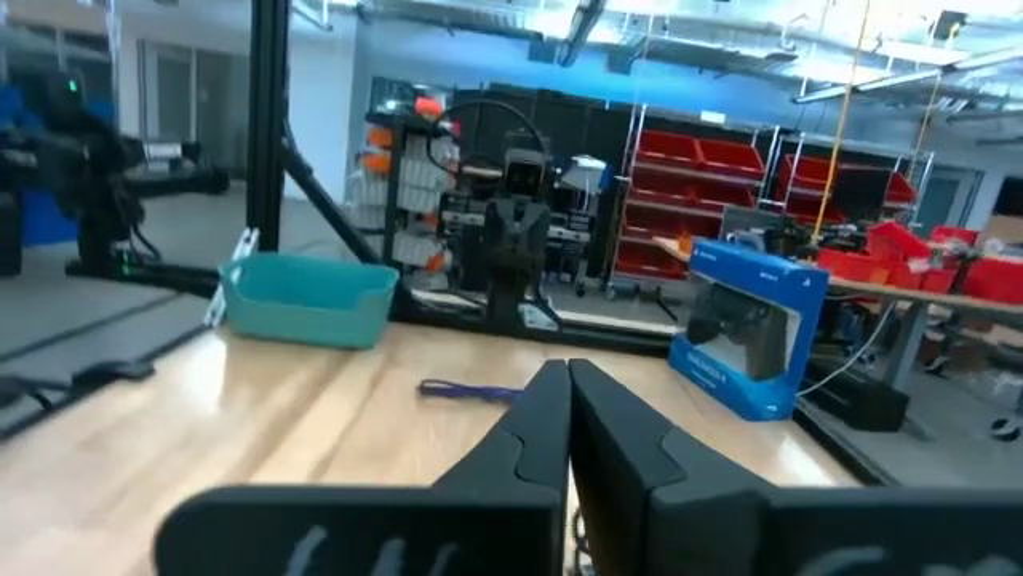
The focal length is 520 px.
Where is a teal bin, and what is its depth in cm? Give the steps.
Pixel: (325, 314)
Endpoints: (222, 290), (388, 310)
Span in the image = √((388 - 222)² + (310 - 290)²) = 167 px
Real span ≈ 18.9 cm
Depth = focal length · real span / span in the image = 520 · 18.9 / 167 = 58.9 cm
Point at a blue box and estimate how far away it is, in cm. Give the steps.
Pixel: (740, 351)
Endpoints: (724, 403), (764, 253)
Span in the image = √((764 - 724)² + (403 - 253)²) = 155 px
Real span ≈ 18.0 cm
Depth = focal length · real span / span in the image = 520 · 18.0 / 155 = 60.4 cm
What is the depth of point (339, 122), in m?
5.192
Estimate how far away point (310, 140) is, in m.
5.263
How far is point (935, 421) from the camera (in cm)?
268.9
